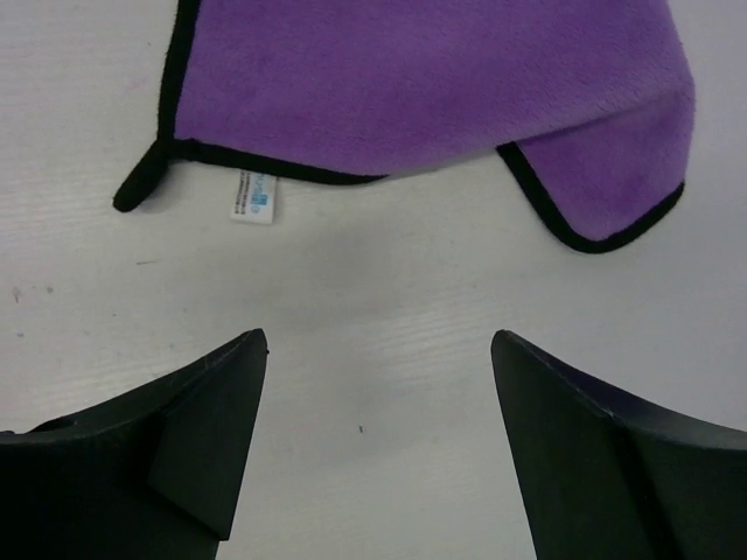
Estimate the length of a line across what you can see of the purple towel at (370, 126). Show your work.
Actual size ~ 25.6 cm
Endpoints: (159, 126), (692, 126)
Size in the image = 692 - 159 = 533 px
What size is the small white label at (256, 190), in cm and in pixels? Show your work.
Actual size ~ 2.4 cm
Endpoints: (251, 221), (259, 173)
Size in the image = sqrt((259 - 251)**2 + (221 - 173)**2) = 49 px
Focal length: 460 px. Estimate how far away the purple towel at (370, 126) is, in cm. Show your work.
Distance from the camera = focal length * actual size / size in the image = 460 * 25.6 / 533 = 22.1 cm
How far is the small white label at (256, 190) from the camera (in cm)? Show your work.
Distance from the camera = focal length * actual size / size in the image = 460 * 2.4 / 49 = 22.5 cm
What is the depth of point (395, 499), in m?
0.26
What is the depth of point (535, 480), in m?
0.11
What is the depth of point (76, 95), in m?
0.21
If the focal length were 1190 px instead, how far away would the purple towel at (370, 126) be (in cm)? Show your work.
Distance from the camera = focal length * actual size / size in the image = 1190 * 25.6 / 533 = 57.2 cm
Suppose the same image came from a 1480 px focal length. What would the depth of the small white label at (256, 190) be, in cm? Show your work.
Distance from the camera = focal length * actual size / size in the image = 1480 * 2.4 / 49 = 72.5 cm
